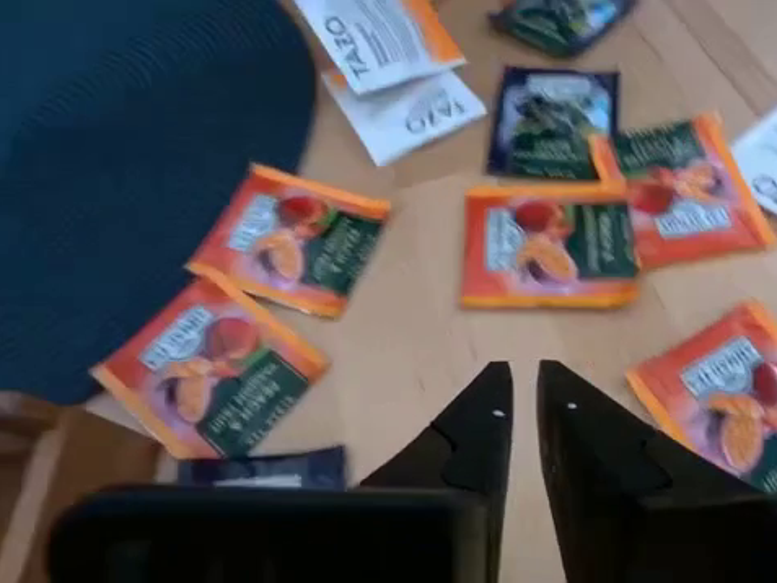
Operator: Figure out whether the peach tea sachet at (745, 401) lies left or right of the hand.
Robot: For the peach tea sachet at (745, 401), it's right.
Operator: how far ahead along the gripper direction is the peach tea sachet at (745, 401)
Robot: 0.073 m forward.
